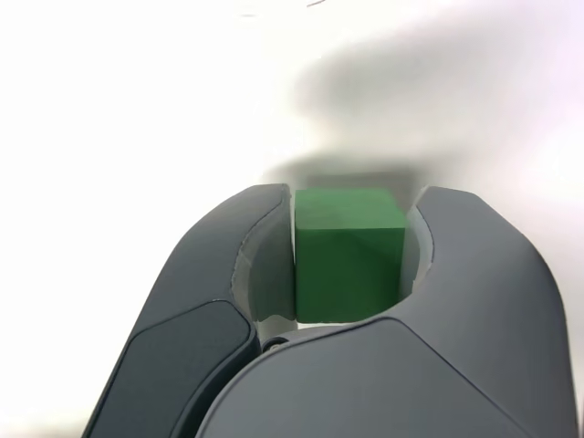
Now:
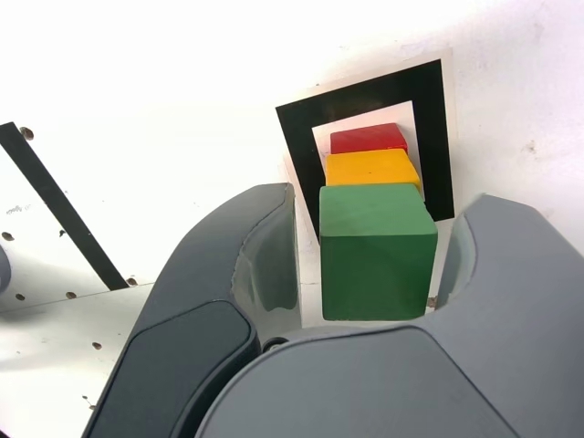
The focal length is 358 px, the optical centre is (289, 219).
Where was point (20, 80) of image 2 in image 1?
out of view
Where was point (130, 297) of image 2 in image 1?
out of view
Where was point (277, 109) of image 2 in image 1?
hidden
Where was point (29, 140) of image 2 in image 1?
out of view
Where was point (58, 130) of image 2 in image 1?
out of view
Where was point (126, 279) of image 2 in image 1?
out of view
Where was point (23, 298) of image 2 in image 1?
out of view
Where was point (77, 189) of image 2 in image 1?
out of view
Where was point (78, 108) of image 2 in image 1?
out of view
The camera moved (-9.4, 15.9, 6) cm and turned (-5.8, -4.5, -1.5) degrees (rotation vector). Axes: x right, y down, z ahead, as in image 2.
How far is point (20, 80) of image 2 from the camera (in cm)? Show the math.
Match in image 1: out of view, so can't triangulate
Depth by eye: about 22.0 cm
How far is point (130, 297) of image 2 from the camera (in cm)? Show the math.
Match in image 1: out of view, so can't triangulate
Depth by eye: about 31.2 cm
